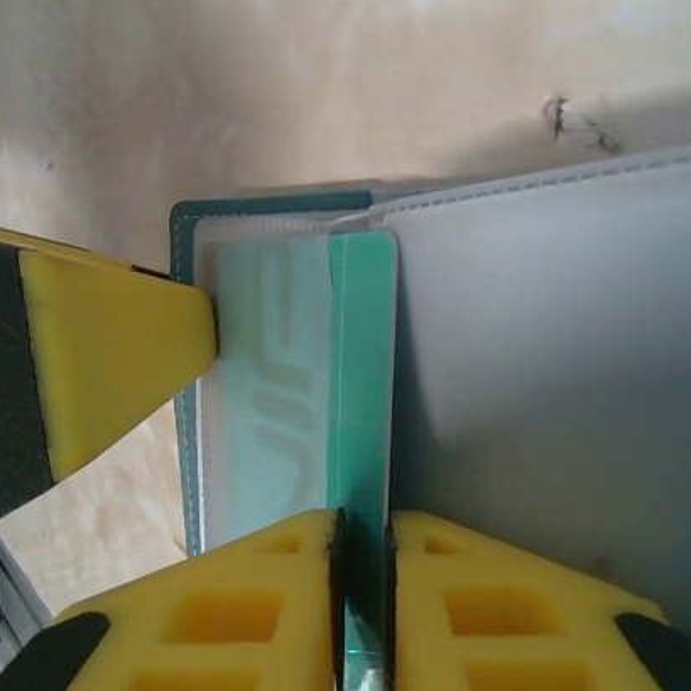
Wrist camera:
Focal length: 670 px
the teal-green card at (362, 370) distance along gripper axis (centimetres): 1.0
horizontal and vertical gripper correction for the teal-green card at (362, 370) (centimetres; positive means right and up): (-0.1, 2.3)
